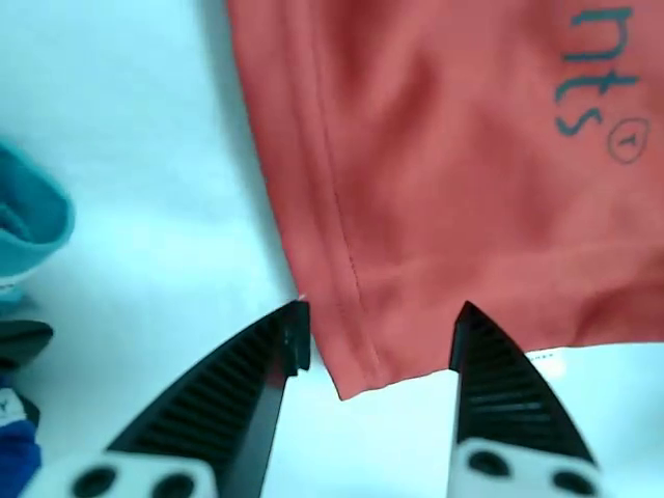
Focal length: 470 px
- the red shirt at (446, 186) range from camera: 0.13 m.
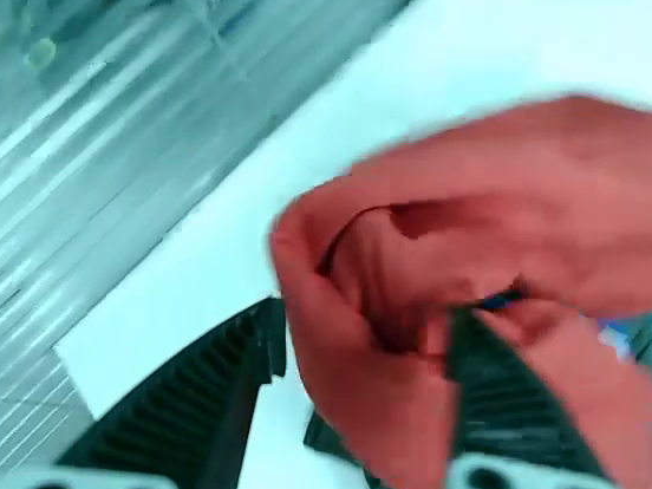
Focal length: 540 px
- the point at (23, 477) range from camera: 0.07 m.
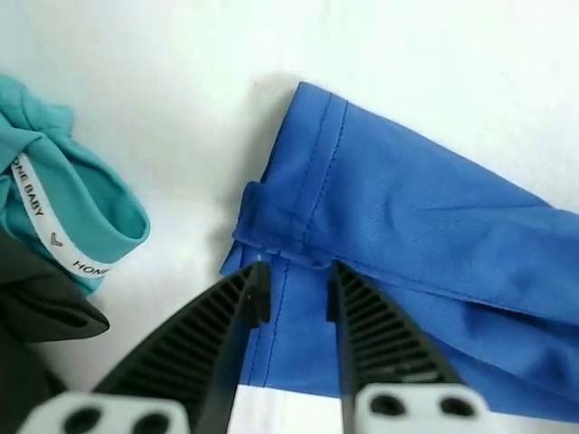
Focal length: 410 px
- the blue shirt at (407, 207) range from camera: 0.15 m.
